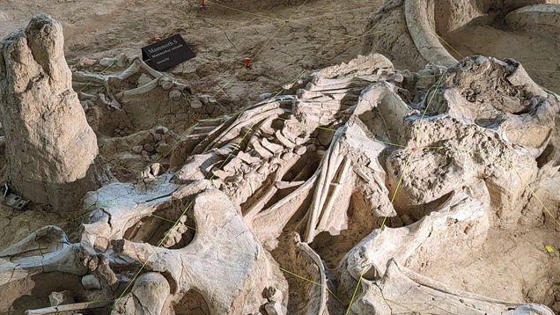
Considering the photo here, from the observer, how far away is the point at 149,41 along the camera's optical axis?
24.2ft

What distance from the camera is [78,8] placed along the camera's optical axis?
25.6 feet

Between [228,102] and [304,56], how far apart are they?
118 cm

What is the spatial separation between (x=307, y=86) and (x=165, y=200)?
151 cm

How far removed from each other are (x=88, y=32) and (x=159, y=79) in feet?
5.98

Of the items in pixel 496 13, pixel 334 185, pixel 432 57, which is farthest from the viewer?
pixel 496 13

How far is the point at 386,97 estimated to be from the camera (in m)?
4.61

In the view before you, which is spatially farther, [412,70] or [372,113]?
[412,70]

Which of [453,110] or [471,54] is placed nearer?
[453,110]

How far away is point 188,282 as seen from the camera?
10.9 ft

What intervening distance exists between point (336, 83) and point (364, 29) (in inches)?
108

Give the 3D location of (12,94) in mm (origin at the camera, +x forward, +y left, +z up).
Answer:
(3917, 1566, 368)

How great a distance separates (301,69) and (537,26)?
2.26 meters

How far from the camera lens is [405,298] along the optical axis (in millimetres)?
3606

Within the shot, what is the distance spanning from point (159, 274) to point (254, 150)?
1084mm

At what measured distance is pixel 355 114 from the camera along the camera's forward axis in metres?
4.42

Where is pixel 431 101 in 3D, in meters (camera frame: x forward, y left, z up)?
(4.68, -1.00, 0.38)

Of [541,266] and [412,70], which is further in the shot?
[412,70]

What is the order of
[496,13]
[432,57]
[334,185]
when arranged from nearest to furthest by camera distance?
[334,185]
[432,57]
[496,13]

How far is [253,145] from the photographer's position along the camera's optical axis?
4.06 metres

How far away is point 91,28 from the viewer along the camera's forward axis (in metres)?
7.55

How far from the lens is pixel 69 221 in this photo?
4232 millimetres

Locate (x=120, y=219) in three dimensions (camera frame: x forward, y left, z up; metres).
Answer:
(3.48, 0.82, -0.32)
